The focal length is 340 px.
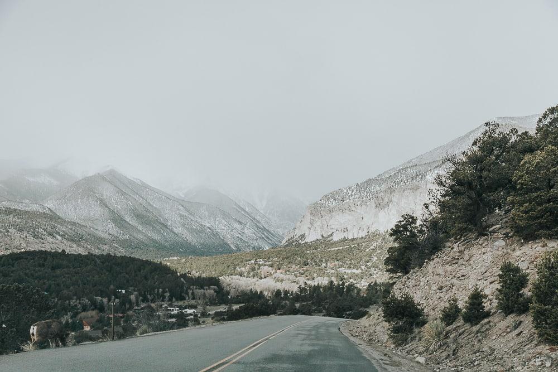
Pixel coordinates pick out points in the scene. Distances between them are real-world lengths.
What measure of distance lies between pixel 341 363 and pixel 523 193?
40.1ft

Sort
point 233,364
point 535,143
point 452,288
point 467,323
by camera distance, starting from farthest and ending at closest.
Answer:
point 535,143, point 452,288, point 467,323, point 233,364

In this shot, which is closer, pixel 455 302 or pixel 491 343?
pixel 491 343

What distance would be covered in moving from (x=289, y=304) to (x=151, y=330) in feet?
140

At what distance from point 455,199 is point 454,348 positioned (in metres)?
11.3

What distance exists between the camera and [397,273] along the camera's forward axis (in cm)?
3044

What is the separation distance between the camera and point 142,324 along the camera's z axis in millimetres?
26234

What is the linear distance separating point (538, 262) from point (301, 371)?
8722mm

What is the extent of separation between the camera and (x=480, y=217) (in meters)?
19.5

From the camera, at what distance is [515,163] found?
68.2 ft

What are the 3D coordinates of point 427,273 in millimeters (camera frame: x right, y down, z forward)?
(8974, 5286, 20469)

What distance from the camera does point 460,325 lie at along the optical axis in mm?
12984

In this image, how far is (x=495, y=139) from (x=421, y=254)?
9.43 meters

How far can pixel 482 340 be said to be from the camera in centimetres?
1109

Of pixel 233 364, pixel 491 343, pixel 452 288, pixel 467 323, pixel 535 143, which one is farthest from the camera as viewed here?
pixel 535 143

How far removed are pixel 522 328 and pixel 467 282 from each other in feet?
18.7

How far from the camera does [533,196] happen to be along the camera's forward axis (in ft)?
46.4

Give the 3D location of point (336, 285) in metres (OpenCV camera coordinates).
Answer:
(12.20, 21.31, 72.38)

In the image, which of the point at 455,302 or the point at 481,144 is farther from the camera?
the point at 481,144

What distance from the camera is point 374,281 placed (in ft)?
229

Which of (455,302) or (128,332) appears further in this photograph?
(128,332)

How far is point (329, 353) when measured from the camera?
38.9 feet

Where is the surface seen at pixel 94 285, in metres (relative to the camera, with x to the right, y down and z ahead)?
(-36.63, 19.84, 67.38)
